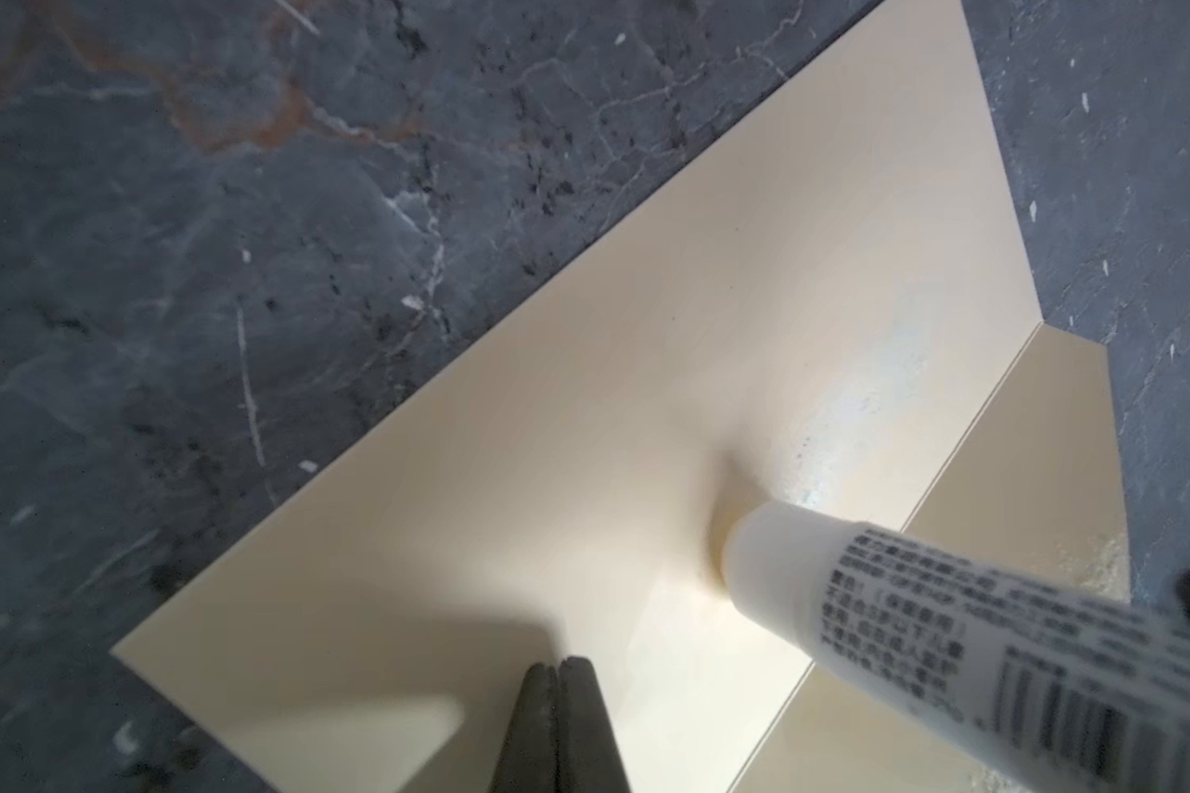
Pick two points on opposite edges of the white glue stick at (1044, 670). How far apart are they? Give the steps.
True size ~ 2.3 cm
Endpoints: (1005, 774), (1075, 592)
Size in pixels = sqrt((1075 - 1005)**2 + (774 - 592)**2) = 195 px
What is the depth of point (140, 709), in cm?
7.0
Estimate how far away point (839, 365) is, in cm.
12.8
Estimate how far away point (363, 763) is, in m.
0.084
